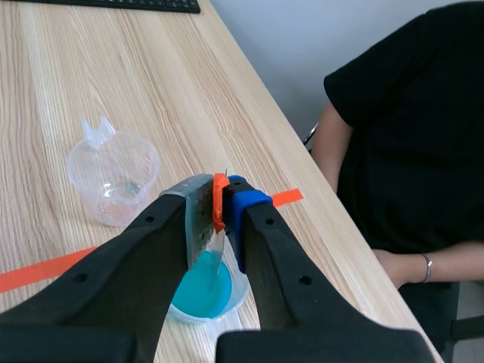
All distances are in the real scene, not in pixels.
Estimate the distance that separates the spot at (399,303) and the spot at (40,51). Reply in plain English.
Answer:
Looks like 68.7 cm.
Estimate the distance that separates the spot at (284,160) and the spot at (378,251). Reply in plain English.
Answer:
Looks like 30.4 cm.
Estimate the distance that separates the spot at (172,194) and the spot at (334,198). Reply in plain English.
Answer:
Looks like 42.9 cm.
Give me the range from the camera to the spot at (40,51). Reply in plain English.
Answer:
Depth: 48.3 cm.
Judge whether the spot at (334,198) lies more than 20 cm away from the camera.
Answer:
Yes.
